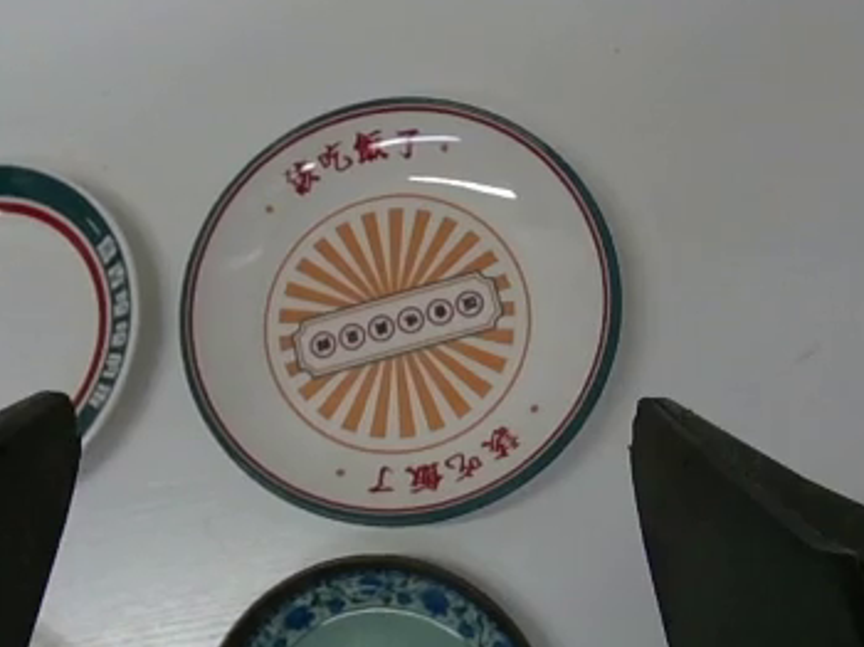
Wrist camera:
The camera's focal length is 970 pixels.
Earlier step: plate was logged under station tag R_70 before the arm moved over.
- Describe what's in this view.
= A wrist camera looks down at a white surface with a white plate with an orange sunburst design and red Chinese characters in the middle, parts of two other dishes at the left and bottom edges, and dark gripper fingers at both sides.
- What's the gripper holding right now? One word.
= Nothing
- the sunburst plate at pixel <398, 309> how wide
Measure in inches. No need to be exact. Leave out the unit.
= 8
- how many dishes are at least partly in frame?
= three dishes
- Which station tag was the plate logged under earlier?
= It was logged under station tag R_70.
